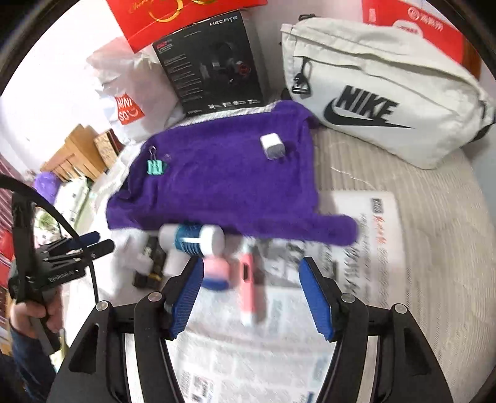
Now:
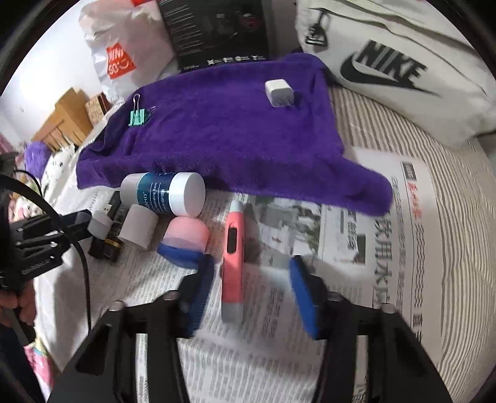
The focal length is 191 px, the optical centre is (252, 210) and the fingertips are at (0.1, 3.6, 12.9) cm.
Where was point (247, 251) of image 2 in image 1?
[256, 277]
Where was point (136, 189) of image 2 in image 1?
[173, 238]
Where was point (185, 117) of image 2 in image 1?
[198, 170]
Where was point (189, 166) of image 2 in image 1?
[210, 219]
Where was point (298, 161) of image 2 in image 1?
[286, 219]
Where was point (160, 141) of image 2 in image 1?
[180, 193]
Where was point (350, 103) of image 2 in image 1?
[333, 144]
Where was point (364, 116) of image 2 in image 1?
[345, 156]
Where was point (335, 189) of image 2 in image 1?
[312, 234]
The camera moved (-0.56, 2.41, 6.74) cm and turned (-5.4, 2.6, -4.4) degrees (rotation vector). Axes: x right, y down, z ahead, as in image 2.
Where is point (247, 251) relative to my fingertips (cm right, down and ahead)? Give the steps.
Match in image 1: (256, 277)
Lens distortion: small
Corrected for the turn = (256, 277) rotated by (5.4, -2.6, 4.4) degrees = (243, 257)
Shift in y = 257 - 251 = 6 px, too small to triangulate
Depth by eye ≈ 13.6 cm
Right of the camera = (x - centre x) × depth / focal length = (247 - 252) × 13.6 / 191 = -0.4 cm
Down from the camera = (y - centre y) × depth / focal length = (251 - 210) × 13.6 / 191 = 2.9 cm
From the fingertips = (right, down, depth) - fingertips = (-0.4, 2.9, 13.6) - (0.1, 3.6, 12.9) = (-0.5, -0.7, 0.7) cm
Between the fingers? maybe
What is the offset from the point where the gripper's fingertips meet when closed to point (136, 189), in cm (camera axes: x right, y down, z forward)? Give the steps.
Match in image 1: (173, 238)
Lens distortion: too large to triangulate
Depth by eye ≈ 13.9 cm
Right of the camera ≈ -9.7 cm
Down from the camera ≈ -1.8 cm
From the fingertips = (right, down, depth) - fingertips = (-9.7, -1.8, 13.9) - (0.1, 3.6, 12.9) = (-9.8, -5.4, 1.0) cm
Between the fingers? no
